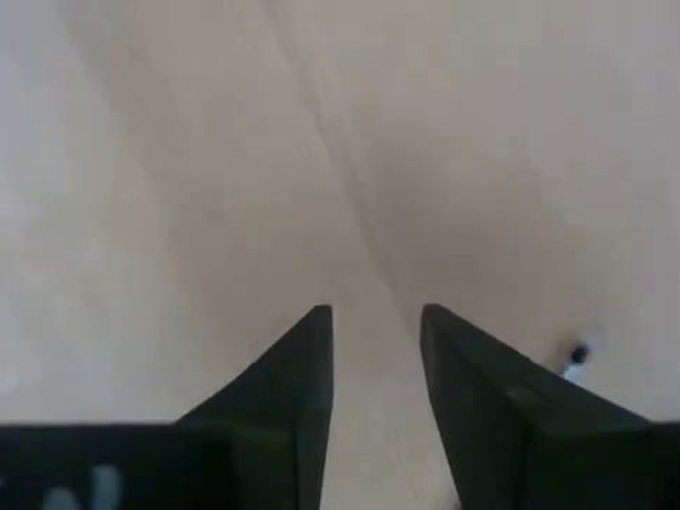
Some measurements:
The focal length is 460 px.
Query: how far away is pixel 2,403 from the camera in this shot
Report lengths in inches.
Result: Roughly 5.1 inches.
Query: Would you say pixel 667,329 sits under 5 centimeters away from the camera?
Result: No
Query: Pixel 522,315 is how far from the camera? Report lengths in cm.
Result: About 12.0 centimeters.
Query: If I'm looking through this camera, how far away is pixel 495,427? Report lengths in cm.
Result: The depth is 6.9 centimeters.
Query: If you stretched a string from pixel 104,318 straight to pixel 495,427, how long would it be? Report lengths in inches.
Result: Around 4.1 inches, point to point.
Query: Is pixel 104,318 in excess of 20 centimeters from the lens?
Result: No
